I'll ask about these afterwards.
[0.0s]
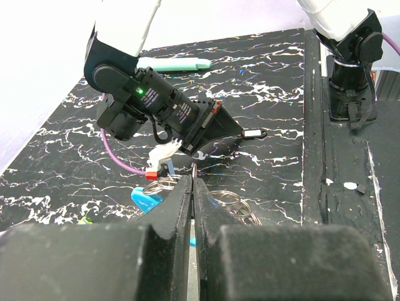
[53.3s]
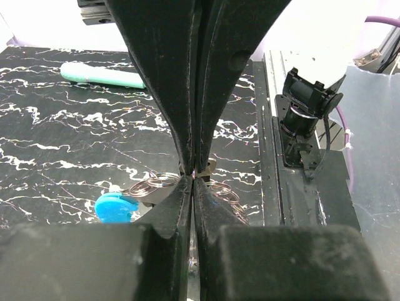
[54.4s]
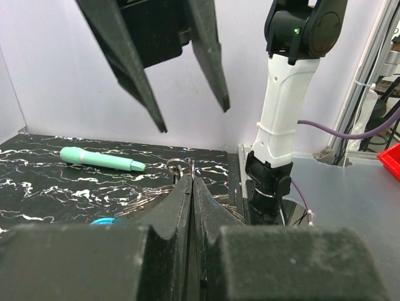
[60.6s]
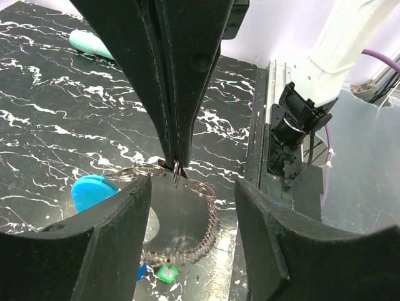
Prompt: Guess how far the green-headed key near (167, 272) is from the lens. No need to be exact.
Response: 13 in

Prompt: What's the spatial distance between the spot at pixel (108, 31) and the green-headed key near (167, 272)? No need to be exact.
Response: 13 in

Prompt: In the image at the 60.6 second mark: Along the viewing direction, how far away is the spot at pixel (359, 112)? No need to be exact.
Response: 25 in

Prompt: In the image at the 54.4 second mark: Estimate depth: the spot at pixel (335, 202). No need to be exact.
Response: 24 in

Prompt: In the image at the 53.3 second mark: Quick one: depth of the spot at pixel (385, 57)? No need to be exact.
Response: 24 in

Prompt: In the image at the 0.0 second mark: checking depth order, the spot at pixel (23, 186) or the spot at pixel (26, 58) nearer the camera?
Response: the spot at pixel (23, 186)

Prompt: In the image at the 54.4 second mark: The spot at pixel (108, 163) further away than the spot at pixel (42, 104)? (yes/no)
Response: no

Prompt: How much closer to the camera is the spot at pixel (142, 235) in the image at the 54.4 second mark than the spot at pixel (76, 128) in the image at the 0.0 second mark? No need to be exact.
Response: 24 in

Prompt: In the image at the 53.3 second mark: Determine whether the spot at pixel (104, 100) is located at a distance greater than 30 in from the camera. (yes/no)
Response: no

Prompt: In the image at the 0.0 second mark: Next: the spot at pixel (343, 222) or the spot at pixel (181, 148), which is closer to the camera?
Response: the spot at pixel (343, 222)

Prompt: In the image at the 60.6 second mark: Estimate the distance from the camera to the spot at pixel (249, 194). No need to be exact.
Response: 4 in

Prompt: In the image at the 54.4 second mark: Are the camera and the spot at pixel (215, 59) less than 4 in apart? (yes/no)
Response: no

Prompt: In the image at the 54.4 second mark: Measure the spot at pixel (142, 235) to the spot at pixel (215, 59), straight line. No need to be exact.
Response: 5 in

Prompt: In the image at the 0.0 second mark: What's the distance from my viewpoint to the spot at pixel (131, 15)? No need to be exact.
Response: 11 in

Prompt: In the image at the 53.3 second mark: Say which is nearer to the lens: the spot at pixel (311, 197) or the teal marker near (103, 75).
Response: the spot at pixel (311, 197)

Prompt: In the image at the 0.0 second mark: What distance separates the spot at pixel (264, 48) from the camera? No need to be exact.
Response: 25 in

